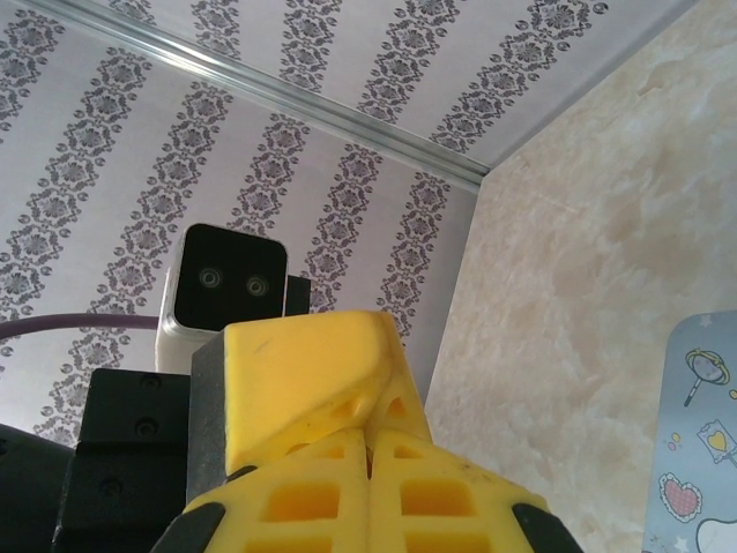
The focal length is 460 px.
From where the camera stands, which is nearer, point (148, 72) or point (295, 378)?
point (295, 378)

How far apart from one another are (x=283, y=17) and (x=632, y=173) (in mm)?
491

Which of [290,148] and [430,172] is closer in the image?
[290,148]

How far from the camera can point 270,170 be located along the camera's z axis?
752 millimetres

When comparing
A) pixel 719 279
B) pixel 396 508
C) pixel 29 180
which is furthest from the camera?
pixel 29 180

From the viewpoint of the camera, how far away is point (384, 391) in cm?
8.8

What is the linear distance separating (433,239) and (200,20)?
1.633ft

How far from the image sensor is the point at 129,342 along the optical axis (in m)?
0.656

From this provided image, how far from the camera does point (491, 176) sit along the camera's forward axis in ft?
2.412

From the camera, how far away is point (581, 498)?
32.7 centimetres

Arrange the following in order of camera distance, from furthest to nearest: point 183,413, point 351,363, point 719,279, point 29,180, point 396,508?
1. point 29,180
2. point 719,279
3. point 183,413
4. point 351,363
5. point 396,508

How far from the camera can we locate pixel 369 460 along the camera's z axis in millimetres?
78

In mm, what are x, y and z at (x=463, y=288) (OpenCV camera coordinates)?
(144, 18, 687)

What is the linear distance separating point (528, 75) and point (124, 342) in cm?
66.9

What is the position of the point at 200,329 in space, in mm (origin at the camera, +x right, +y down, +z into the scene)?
(-61, 19, 165)

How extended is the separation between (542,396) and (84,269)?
63.5 cm

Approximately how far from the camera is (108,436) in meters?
0.126

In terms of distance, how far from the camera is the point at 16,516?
0.160 meters

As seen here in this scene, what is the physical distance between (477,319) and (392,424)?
534 millimetres

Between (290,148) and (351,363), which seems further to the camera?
(290,148)

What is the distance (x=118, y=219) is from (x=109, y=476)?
2.137ft

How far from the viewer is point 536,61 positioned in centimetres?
56.4

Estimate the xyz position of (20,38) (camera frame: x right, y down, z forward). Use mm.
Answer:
(-535, -365, 696)
